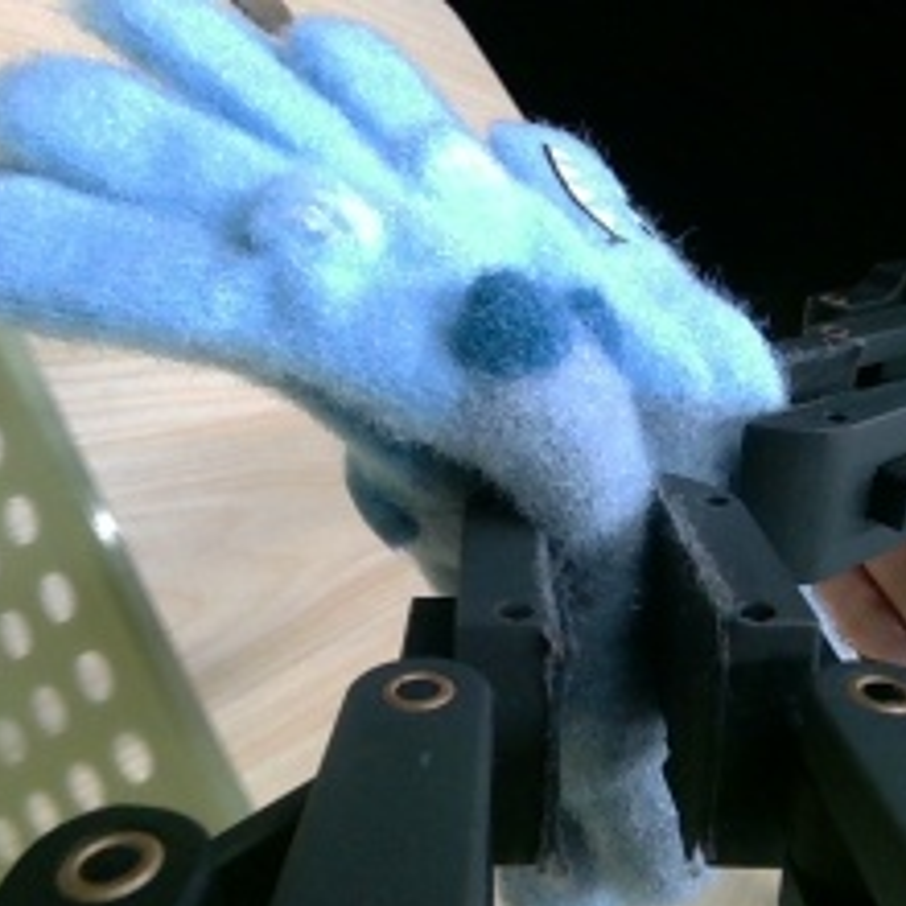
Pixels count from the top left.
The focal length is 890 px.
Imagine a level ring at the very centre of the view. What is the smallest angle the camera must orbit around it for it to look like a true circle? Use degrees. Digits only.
56
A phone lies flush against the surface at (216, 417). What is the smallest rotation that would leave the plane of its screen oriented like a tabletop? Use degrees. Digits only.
0
